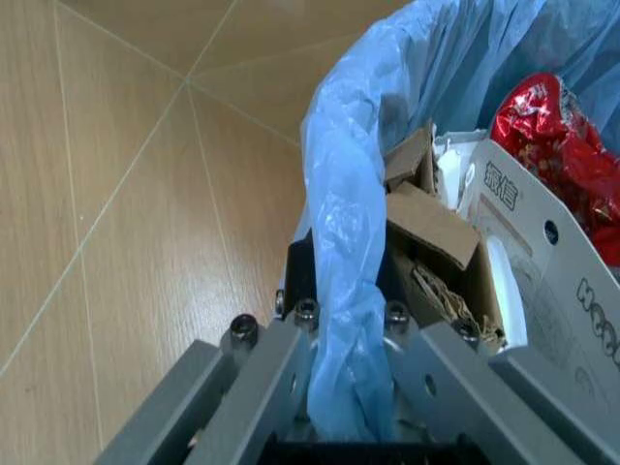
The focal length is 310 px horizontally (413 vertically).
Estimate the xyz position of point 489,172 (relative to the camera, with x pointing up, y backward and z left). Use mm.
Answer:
(19, -131, -76)

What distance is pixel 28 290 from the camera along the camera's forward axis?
0.998 feet

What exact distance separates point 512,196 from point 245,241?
0.896 ft

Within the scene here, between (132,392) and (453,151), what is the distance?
12.12 inches

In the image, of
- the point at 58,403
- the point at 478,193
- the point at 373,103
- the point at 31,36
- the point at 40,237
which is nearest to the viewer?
the point at 373,103

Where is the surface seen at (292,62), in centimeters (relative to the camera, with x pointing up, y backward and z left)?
(17.7, -43.4, 2.3)

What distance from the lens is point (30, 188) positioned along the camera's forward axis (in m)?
0.334

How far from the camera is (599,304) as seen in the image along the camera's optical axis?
0.095 meters

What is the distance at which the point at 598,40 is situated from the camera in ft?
0.478

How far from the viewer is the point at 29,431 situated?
0.271 m

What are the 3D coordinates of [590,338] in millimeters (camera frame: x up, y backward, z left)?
(-25, -100, -90)

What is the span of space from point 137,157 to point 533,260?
380 millimetres

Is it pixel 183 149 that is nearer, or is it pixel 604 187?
pixel 604 187

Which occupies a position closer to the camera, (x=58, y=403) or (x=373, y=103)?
(x=373, y=103)

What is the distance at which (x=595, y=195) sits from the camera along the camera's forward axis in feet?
0.379

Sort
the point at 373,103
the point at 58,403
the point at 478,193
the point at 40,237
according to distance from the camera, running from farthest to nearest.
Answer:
1. the point at 40,237
2. the point at 58,403
3. the point at 478,193
4. the point at 373,103

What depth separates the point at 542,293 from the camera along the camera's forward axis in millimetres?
113

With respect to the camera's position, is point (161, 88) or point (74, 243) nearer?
point (74, 243)

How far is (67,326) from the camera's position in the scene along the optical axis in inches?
11.80

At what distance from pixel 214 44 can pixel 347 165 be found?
1.340 ft

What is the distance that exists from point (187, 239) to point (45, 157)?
0.174m

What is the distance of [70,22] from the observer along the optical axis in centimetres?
40.5
